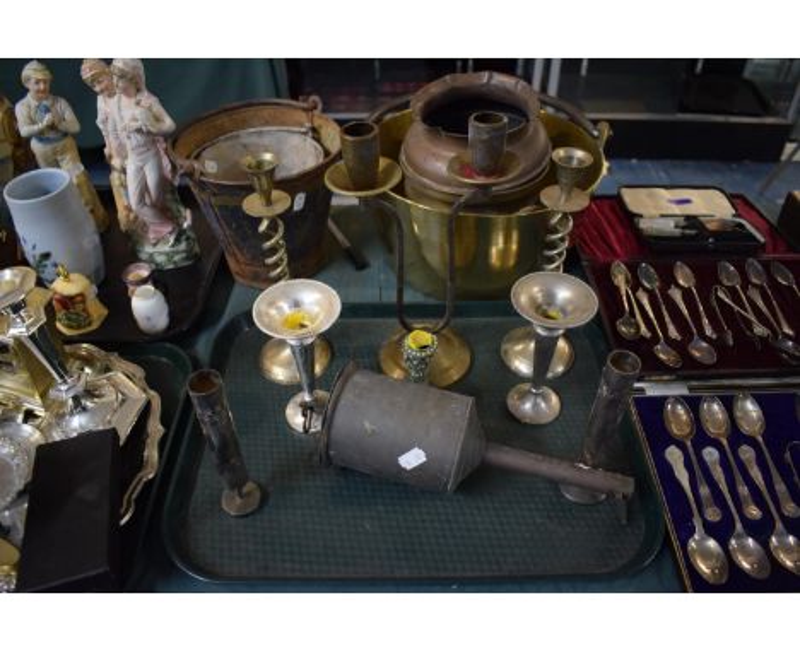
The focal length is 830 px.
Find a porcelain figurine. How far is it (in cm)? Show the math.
Location: (149, 170)
Endpoints: (122, 58), (171, 267)
Apparent size = √((171 − 122)² + (267 − 58)²) = 215 px
Actual size ≈ 23.9 cm
Depth = focal length × actual size / apparent size = 830 × 23.9 / 215 = 92.3 cm
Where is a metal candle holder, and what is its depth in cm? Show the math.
Location: (390, 173)
Endpoints: (431, 382), (476, 115)
Apparent size = √((476 − 431)² + (382 − 115)²) = 271 px
Actual size ≈ 24.9 cm
Depth = focal length × actual size / apparent size = 830 × 24.9 / 271 = 76.3 cm
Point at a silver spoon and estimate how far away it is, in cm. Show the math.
Location: (700, 539)
Endpoints: (670, 445), (717, 583)
Apparent size = √((717 − 670)² + (583 − 445)²) = 146 px
Actual size ≈ 12.7 cm
Depth = focal length × actual size / apparent size = 830 × 12.7 / 146 = 72.2 cm
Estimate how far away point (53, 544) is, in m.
0.69
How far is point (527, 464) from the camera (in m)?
0.75
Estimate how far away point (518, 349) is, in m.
0.90
